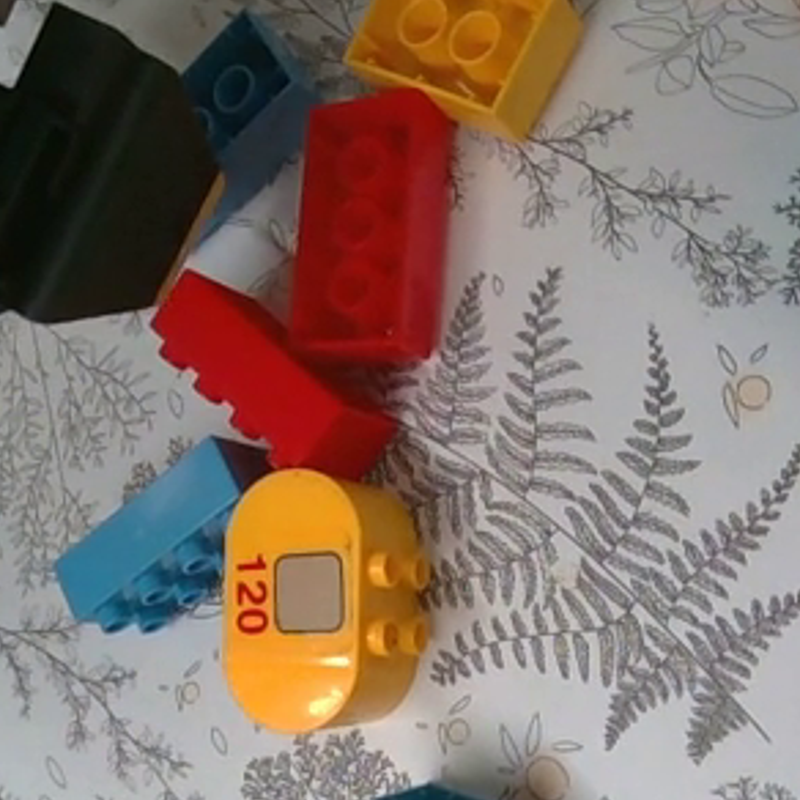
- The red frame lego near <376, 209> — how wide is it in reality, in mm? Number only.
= 38
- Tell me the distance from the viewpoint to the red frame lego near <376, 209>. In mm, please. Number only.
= 264
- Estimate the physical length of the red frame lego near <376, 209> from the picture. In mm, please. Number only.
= 67
